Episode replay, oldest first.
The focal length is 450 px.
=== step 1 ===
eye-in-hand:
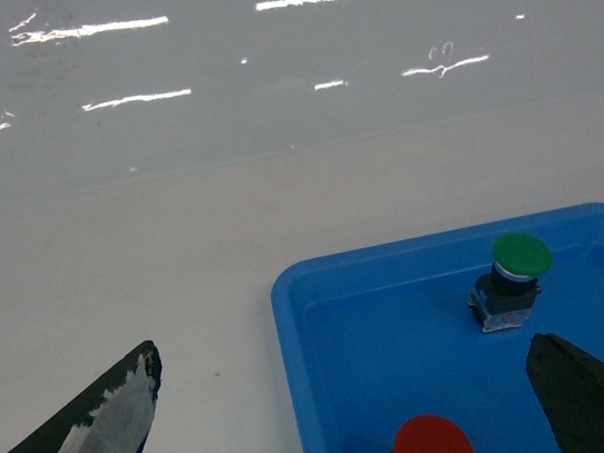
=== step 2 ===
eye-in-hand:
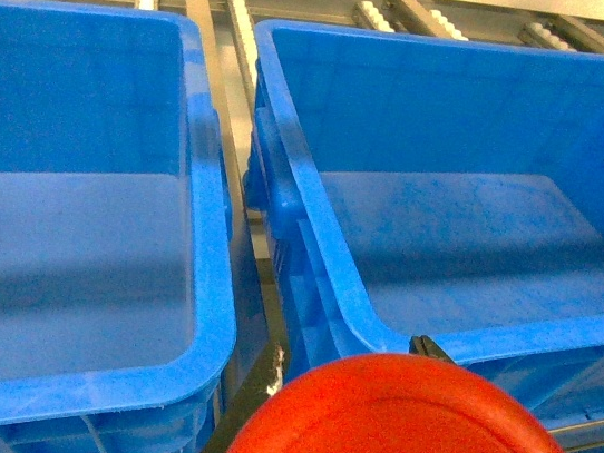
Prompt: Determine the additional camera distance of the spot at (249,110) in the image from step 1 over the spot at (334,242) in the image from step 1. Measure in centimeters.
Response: 10.6 centimeters

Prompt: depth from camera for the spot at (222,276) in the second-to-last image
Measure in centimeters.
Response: 40.3 centimeters

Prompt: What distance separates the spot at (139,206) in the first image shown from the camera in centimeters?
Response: 49.1 centimeters

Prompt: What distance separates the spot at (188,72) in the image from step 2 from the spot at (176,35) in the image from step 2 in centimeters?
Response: 7.1 centimeters

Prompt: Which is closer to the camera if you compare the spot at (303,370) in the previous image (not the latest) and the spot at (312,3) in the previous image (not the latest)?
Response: the spot at (303,370) in the previous image (not the latest)

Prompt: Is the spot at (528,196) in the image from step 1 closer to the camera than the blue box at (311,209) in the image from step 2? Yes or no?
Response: no

